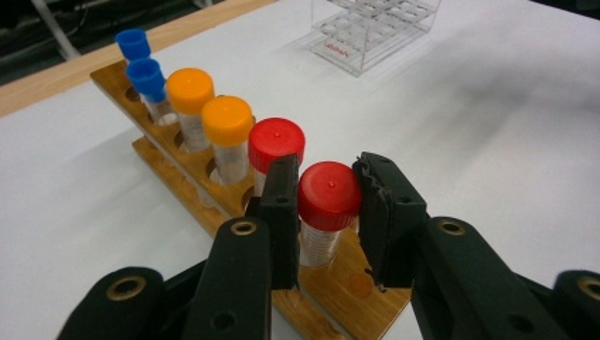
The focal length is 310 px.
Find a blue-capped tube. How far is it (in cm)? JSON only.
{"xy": [142, 71], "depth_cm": 15.6}
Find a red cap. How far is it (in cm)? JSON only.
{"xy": [330, 199], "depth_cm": 8.7}
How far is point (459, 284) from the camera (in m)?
0.054
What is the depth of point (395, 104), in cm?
32.5
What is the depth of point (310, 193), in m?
0.087
